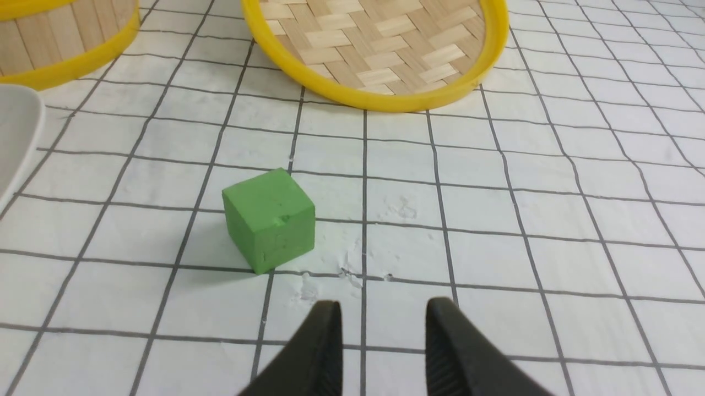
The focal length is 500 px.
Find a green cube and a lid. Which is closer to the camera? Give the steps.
Green cube: pixel (269, 218), depth ≈ 23.7 cm
Lid: pixel (379, 43), depth ≈ 41.4 cm
Compare the depths: 23.7 < 41.4
Closer to the camera: green cube
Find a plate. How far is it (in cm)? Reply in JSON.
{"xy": [17, 138], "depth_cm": 29.1}
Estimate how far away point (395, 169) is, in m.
0.33
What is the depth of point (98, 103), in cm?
34.1
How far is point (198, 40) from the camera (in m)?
0.41
